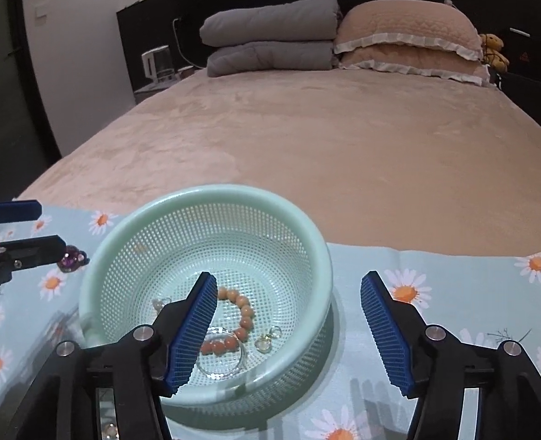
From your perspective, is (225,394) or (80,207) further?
(80,207)

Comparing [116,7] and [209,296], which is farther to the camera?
[116,7]

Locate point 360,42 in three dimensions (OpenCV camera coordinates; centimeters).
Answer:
(36.9, -73.8, 98.0)

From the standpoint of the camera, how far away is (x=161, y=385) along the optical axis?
0.064 metres

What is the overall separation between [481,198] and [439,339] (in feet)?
1.207

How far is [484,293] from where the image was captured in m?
0.219

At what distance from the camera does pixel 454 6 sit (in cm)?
88.7

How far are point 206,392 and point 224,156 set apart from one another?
1.372 ft

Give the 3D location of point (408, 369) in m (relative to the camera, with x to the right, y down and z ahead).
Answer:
(0.038, 0.043, 0.066)

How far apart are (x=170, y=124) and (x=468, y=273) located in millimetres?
743

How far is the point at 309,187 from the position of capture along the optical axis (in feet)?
1.308

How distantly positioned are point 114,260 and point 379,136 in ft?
1.597

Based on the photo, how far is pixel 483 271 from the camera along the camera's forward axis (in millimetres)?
238

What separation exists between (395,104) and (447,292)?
579mm

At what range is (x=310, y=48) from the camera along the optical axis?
3.381 feet

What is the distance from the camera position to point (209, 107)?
0.768 metres

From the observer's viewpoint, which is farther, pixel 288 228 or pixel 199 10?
pixel 199 10

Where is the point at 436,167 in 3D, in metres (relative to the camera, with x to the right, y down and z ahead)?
(0.270, -0.083, 0.401)

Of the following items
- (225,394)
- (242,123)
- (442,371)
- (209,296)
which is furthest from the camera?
(242,123)

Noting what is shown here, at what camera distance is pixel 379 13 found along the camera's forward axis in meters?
0.901

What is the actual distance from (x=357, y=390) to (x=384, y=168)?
0.332 meters

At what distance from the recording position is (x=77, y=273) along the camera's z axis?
318mm

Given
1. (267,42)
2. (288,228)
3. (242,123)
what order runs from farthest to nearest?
(267,42), (242,123), (288,228)
